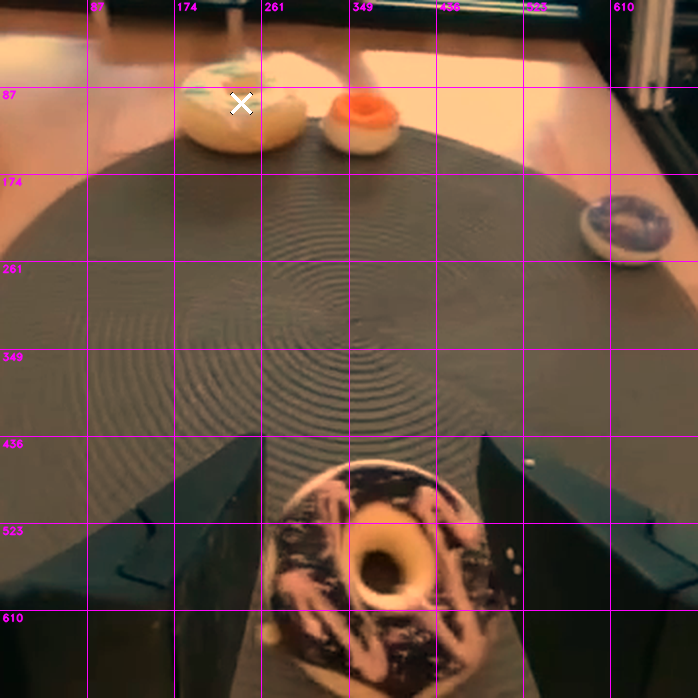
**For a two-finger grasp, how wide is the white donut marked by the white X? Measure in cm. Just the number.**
8.2

